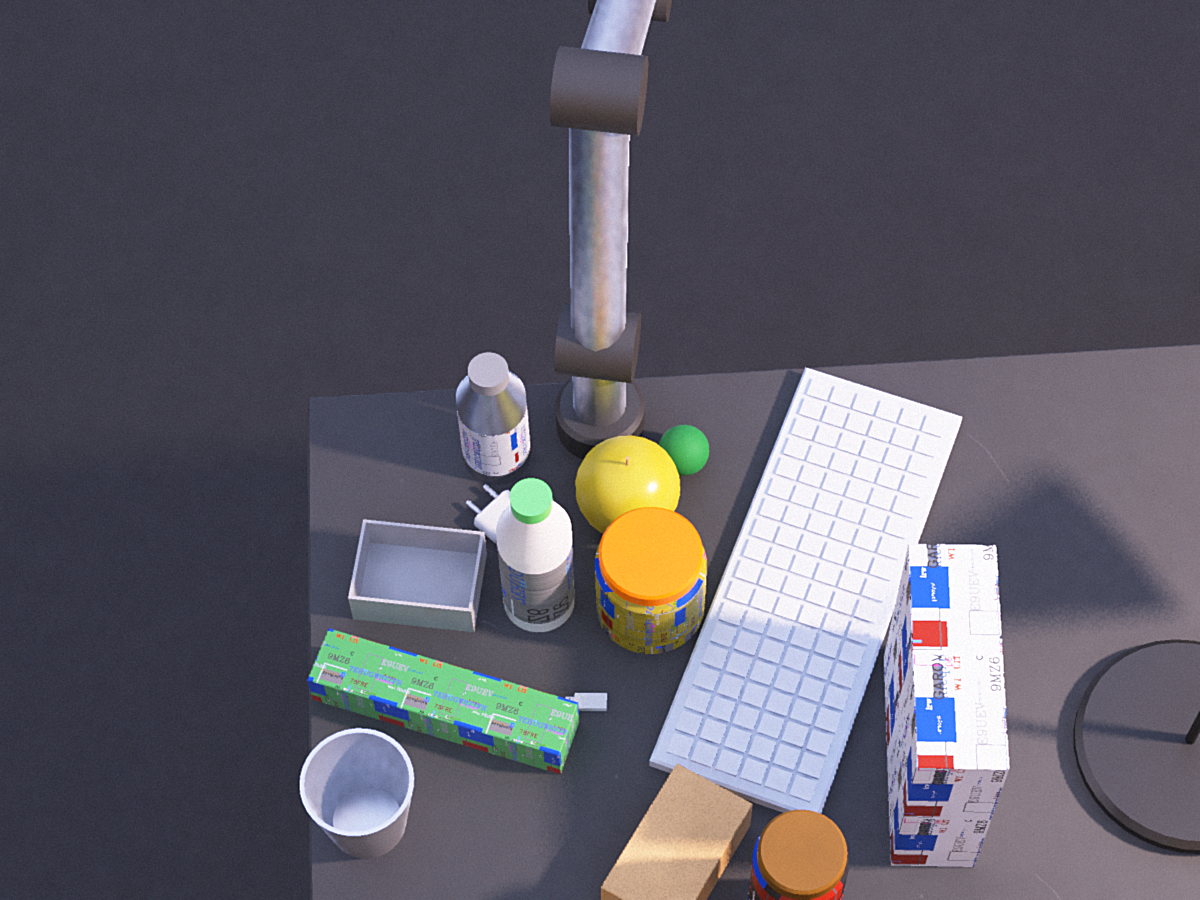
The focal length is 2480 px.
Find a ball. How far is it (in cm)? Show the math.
Pixel: (686, 448)
Edge pixels: (673, 427), (700, 469)
Size in the image = √((700 - 673)² + (469 - 427)²) = 50 px
Real size ≈ 3.9 cm
Distance = focal length · real size / size in the image = 2480 · 3.9 / 50 = 193.4 cm
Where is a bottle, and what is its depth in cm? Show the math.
Pixel: (535, 558)
Edge pixels: (499, 558), (571, 552)
Size in the image = √((571 - 499)² + (558 - 552)²) = 72 px
Real size ≈ 5.3 cm
Distance = focal length · real size / size in the image = 2480 · 5.3 / 72 = 182.6 cm
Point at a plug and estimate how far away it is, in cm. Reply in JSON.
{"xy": [590, 701], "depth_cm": 184.5}
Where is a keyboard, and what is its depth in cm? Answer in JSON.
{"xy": [807, 594], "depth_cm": 187.7}
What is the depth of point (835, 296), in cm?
289.6
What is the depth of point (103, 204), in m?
2.973
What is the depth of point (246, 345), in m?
2.874
